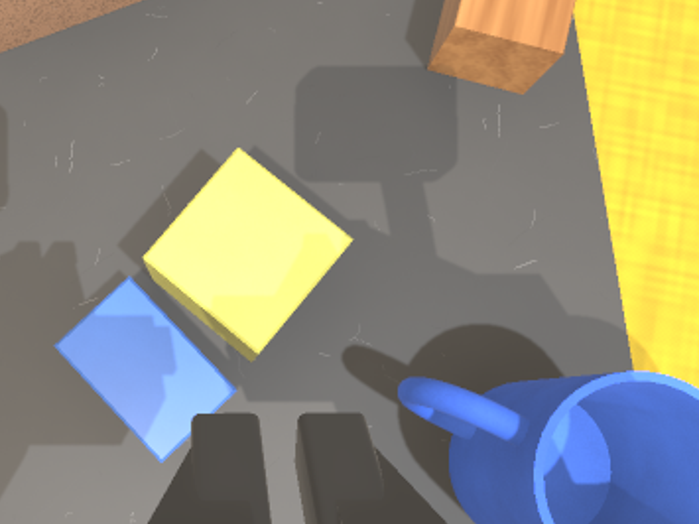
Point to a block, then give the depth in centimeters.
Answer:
(144,369), 31.6 centimeters

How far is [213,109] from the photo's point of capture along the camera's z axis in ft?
1.19

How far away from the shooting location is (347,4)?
1.256ft

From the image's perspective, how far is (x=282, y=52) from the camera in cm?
37.4

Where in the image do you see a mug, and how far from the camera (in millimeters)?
(607, 475), 359 millimeters

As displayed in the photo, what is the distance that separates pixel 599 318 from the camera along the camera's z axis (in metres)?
0.38

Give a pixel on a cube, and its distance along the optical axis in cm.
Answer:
(245,253), 29.9 cm

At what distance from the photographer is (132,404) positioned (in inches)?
12.31

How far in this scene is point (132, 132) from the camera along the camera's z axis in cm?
35.6
